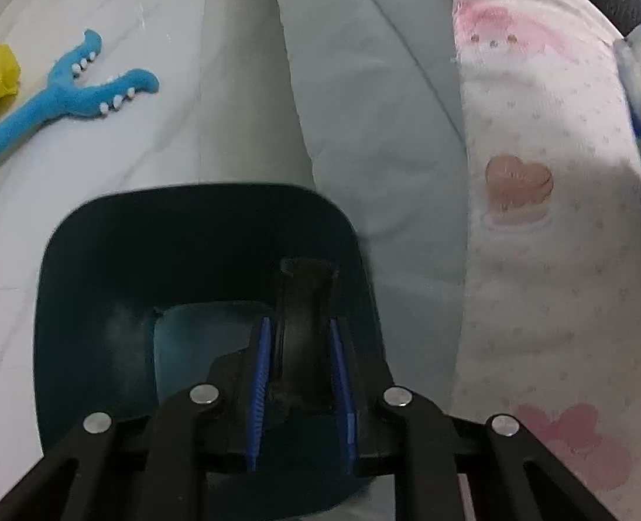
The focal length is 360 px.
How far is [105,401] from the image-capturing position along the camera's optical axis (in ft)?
0.876

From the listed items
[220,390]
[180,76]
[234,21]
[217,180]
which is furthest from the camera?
[234,21]

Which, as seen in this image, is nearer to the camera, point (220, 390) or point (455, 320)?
point (220, 390)

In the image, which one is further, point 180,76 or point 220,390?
point 180,76

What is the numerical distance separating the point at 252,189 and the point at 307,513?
214 mm

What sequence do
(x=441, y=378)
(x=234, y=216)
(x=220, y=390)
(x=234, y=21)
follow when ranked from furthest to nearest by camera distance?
(x=234, y=21), (x=234, y=216), (x=441, y=378), (x=220, y=390)

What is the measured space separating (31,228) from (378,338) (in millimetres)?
561

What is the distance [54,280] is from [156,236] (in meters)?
0.095

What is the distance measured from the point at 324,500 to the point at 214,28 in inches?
33.35

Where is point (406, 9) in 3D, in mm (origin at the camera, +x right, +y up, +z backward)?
(58, 159, -185)

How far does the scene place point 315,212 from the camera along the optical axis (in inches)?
10.09

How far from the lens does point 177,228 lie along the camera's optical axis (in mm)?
270

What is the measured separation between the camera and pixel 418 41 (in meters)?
0.179

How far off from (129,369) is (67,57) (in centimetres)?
64.0

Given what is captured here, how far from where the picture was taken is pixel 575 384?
0.109 metres

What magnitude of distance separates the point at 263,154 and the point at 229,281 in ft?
0.858

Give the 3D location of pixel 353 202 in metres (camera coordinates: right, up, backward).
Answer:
(0.024, 0.042, -0.262)

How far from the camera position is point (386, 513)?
171 mm

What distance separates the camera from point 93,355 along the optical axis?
0.260 meters

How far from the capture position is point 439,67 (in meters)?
0.164

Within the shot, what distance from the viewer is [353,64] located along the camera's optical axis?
240mm

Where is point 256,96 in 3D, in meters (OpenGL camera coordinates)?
(-0.117, 0.303, -0.613)

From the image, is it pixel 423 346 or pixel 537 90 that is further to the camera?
pixel 423 346
